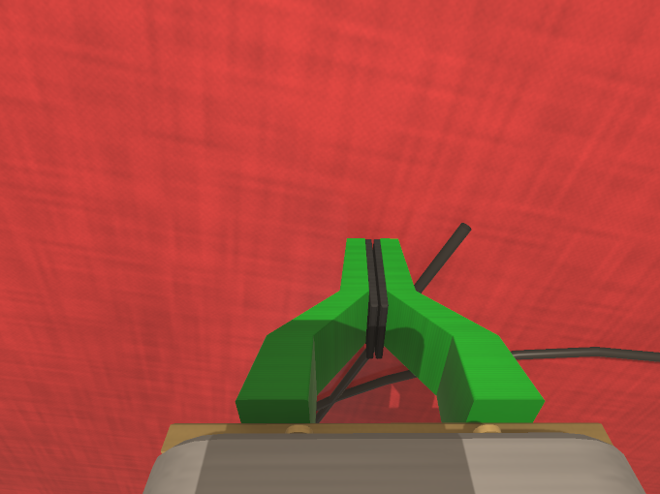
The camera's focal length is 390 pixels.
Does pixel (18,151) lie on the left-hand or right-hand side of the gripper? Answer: Left.
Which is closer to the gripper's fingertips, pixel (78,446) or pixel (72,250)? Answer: Pixel (72,250).
